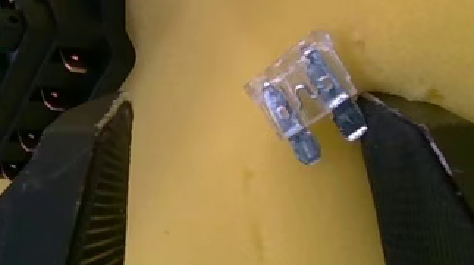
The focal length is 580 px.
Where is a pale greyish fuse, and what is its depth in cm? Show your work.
Location: (308, 97)
Endpoints: (276, 130), (349, 75)
Apparent size = √((349 - 276)² + (130 - 75)²) = 91 px
Real size ≈ 1.6 cm
Depth = focal length × real size / apparent size = 580 × 1.6 / 91 = 10.2 cm
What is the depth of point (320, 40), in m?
0.10
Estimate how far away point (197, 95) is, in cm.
13.0
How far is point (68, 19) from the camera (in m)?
0.14
